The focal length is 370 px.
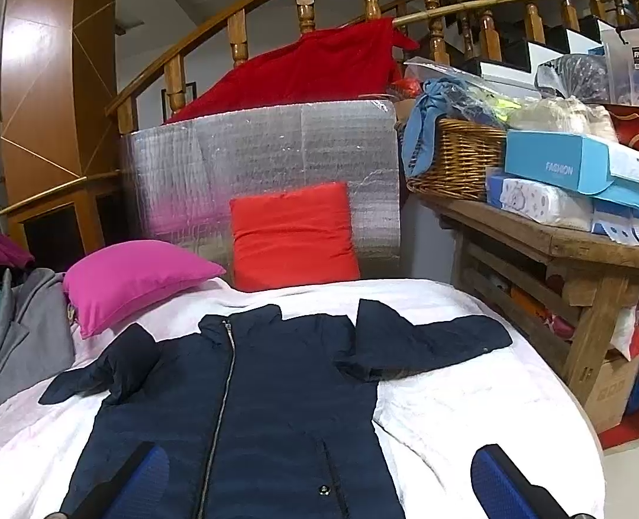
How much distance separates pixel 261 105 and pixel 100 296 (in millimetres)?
812

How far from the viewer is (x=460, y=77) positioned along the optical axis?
798mm

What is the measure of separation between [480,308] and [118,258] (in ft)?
3.016

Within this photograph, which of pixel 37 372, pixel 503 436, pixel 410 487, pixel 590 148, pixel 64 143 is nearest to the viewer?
pixel 410 487

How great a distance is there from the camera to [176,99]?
1199 mm

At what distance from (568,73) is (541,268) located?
0.680 m

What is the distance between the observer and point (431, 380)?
22.06 inches

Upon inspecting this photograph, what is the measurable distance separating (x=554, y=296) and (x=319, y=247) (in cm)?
70.1

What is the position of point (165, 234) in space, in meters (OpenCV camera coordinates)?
(-0.575, -0.112, 1.291)

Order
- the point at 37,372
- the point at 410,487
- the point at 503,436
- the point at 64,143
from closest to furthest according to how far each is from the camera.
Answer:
the point at 410,487, the point at 503,436, the point at 37,372, the point at 64,143

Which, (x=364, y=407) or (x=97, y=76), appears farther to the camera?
(x=97, y=76)

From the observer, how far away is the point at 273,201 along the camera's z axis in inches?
48.62

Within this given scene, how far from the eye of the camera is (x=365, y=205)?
127.9cm

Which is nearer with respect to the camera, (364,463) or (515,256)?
(364,463)

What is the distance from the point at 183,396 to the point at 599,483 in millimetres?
678

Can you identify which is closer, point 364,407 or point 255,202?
point 364,407

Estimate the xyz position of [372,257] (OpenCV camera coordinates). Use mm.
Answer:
(193, -10, 1330)

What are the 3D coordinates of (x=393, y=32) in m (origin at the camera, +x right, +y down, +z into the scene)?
(0.260, -0.845, 1.120)

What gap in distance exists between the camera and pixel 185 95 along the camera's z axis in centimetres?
123.2

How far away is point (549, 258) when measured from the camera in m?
0.563

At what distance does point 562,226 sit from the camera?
1.902 feet

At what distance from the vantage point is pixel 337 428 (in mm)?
449

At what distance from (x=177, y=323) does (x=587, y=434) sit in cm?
88.4
